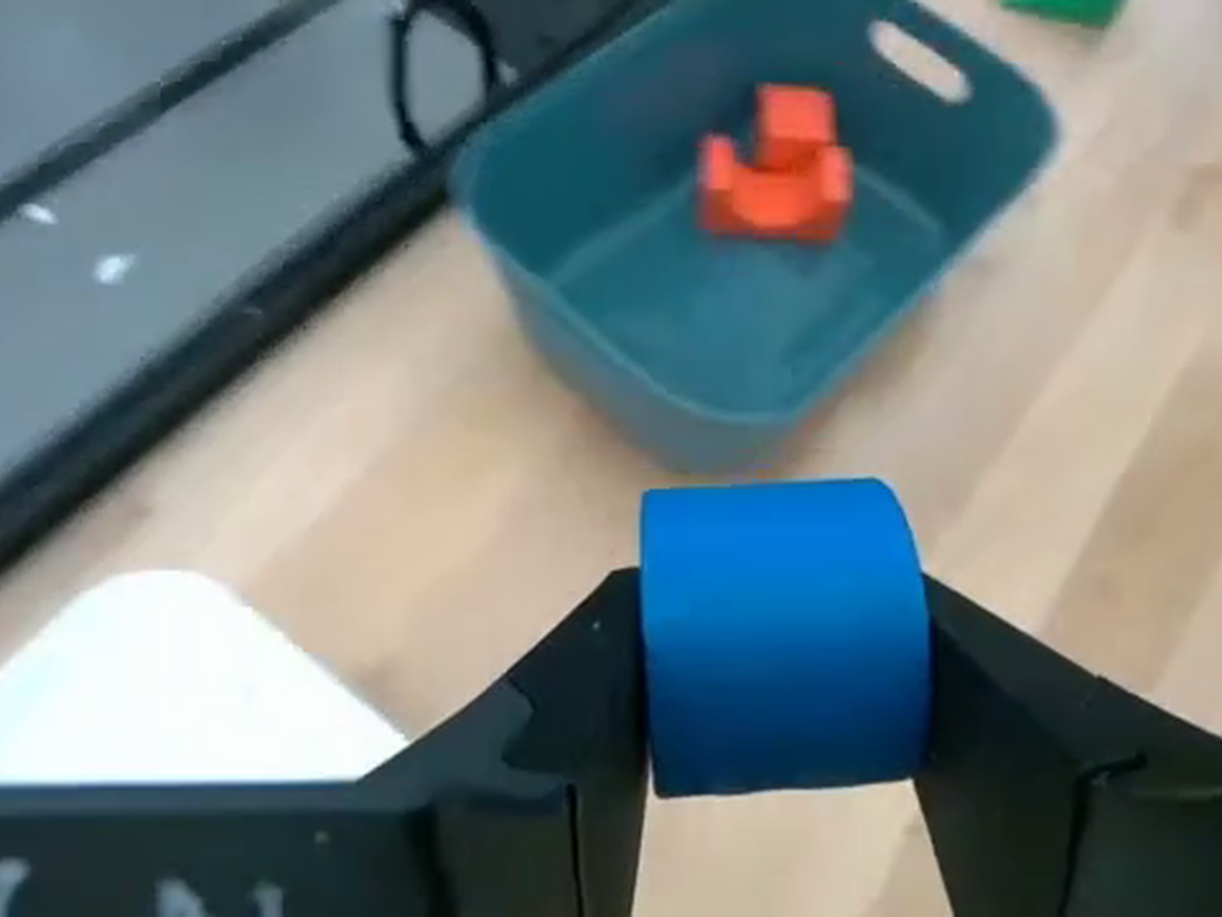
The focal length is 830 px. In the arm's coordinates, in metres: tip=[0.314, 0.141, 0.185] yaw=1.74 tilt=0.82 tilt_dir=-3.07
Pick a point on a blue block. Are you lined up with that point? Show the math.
Blue block: at (785, 635)
Spot straight below the gripper: (772, 610)
Offset right in the image ≈ -0.004 m
Offset up in the image ≈ -0.010 m
Image right, in the arm's axes = (cos(yaw), sin(yaw)) = (cos(1.74), sin(1.74)) = (-0.168, 0.986)
Image up, in the arm's axes = (-sin(yaw), cos(yaw)) = (-0.986, -0.168)
Move = offset right × image right + offset up × image up = -0.004 × (-0.168, 0.986) + (-0.010) × (-0.986, -0.168) = (0.011, -0.002) m
Goal = tip + move = (0.314, 0.141) + (0.011, -0.002) = (0.325, 0.139) m
Length of the move = √(0.011² + (-0.002)²) = 0.011 m
Lined up (within 0.02 m)? 0.011 < 0.02, so yes
